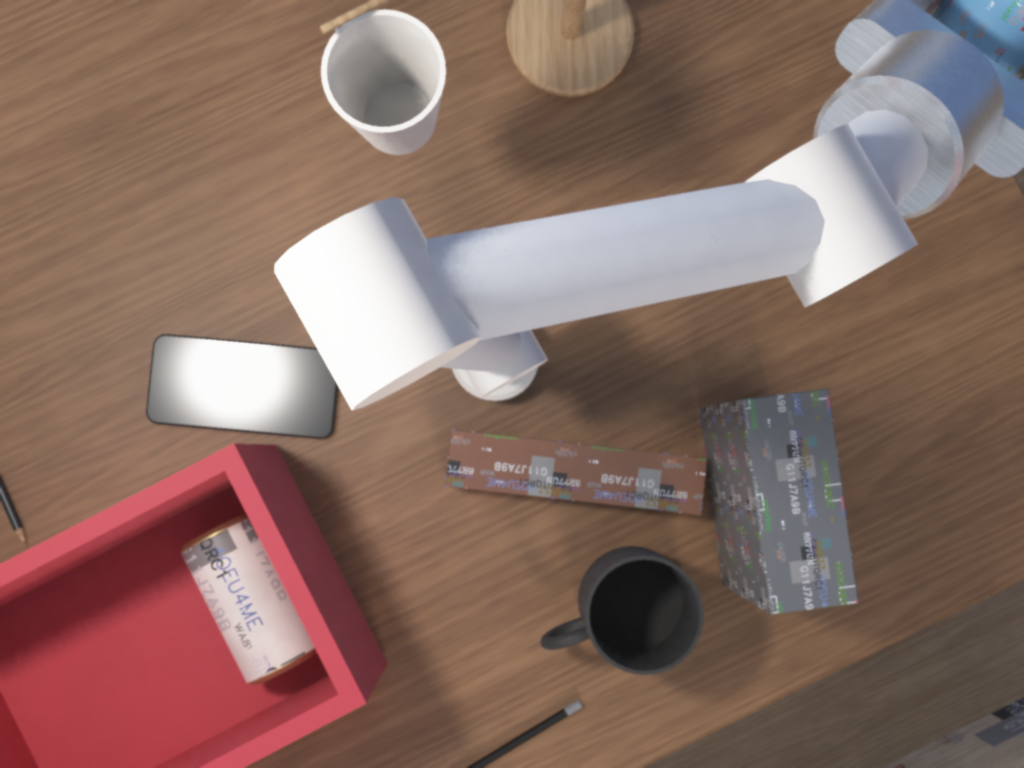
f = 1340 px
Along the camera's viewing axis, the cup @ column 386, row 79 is 89.2 cm out.
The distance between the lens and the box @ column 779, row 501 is 89.3 cm.
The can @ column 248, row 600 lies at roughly 101.9 cm from the camera.
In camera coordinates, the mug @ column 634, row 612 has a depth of 108.4 cm.
